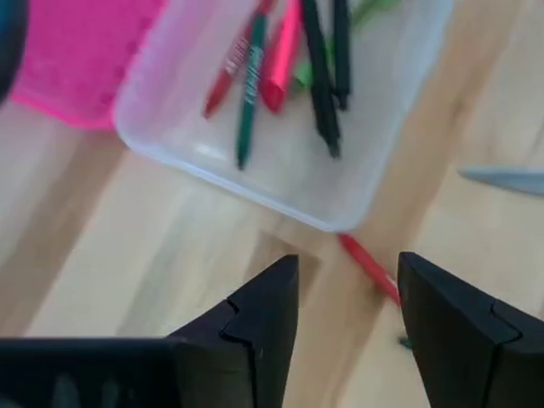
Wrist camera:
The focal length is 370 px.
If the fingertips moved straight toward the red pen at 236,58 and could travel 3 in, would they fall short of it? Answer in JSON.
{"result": true}
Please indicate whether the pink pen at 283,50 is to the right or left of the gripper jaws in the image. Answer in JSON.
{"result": "left"}
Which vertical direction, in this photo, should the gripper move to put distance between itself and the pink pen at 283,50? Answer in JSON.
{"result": "down"}
